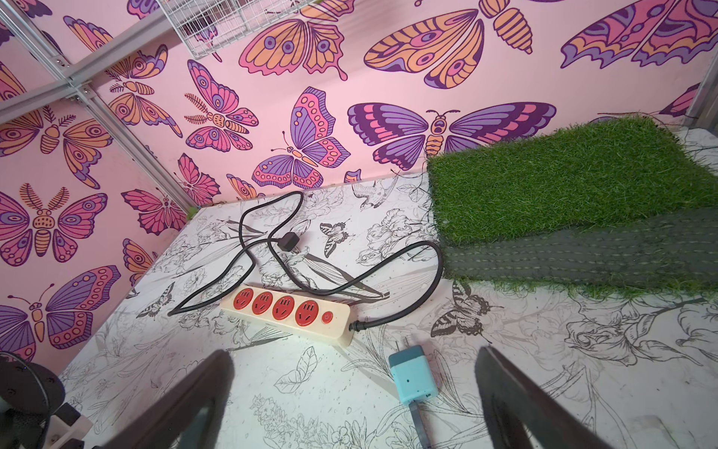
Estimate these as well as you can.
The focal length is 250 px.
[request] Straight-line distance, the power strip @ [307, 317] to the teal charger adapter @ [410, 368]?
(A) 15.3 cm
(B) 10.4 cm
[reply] (A) 15.3 cm
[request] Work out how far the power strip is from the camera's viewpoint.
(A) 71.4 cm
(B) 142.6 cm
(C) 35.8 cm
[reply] (C) 35.8 cm
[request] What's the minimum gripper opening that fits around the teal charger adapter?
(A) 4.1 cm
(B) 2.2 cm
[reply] (A) 4.1 cm
